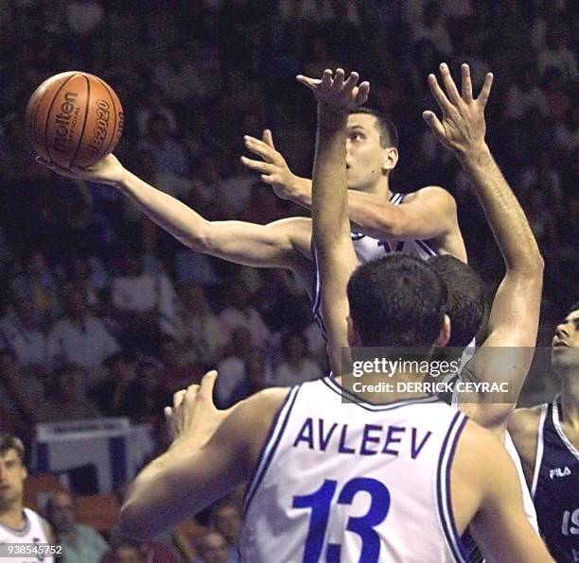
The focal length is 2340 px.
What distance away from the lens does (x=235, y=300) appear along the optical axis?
53.2 ft

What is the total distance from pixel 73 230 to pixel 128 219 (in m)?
0.58

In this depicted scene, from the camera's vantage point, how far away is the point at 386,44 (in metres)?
21.0

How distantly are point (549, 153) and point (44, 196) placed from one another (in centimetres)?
642

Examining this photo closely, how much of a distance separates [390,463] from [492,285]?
13.6 metres

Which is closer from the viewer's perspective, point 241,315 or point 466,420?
point 466,420

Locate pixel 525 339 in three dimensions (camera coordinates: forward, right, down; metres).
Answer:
(6.54, 0.66, 0.16)

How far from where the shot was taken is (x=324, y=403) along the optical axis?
16.4ft

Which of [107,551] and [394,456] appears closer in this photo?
[394,456]

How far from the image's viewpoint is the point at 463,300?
6471 mm

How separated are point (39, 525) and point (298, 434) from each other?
636 cm

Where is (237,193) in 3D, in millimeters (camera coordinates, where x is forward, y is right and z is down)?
(17385, -383, -656)

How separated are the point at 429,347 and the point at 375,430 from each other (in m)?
0.25

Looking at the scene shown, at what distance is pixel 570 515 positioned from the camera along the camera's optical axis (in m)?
8.49

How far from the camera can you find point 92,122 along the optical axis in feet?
28.1

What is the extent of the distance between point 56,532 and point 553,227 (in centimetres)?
852

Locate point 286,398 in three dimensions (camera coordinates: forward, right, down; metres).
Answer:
(5.00, -0.01, 0.25)

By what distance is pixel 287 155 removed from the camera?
18761mm

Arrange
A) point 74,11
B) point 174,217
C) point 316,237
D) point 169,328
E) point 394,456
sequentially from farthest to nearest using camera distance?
point 74,11, point 169,328, point 174,217, point 316,237, point 394,456

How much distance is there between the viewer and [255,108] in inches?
757

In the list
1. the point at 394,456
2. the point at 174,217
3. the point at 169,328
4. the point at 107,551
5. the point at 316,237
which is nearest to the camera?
the point at 394,456

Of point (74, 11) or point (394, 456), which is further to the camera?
point (74, 11)

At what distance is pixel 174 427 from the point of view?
5147 mm
